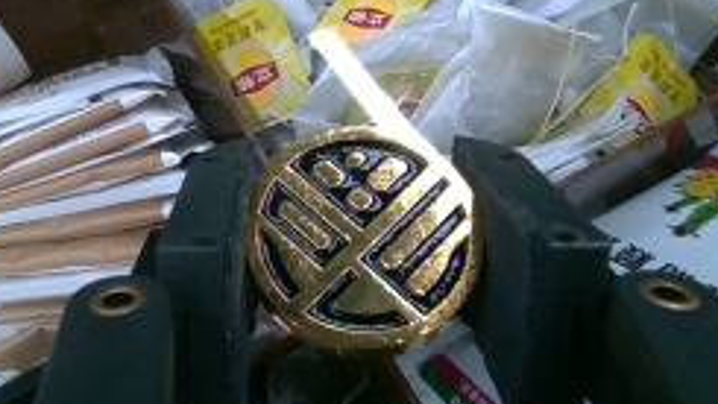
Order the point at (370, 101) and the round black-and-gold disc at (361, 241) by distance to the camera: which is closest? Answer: The round black-and-gold disc at (361, 241).
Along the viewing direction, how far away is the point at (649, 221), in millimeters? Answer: 149 millimeters.
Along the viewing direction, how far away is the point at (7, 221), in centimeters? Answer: 12.8 centimeters.
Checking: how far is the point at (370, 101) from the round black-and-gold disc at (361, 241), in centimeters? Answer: 5.8 centimeters.
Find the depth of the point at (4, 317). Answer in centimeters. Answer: 11.1 centimeters.
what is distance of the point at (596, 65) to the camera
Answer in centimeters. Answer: 14.7 centimeters.
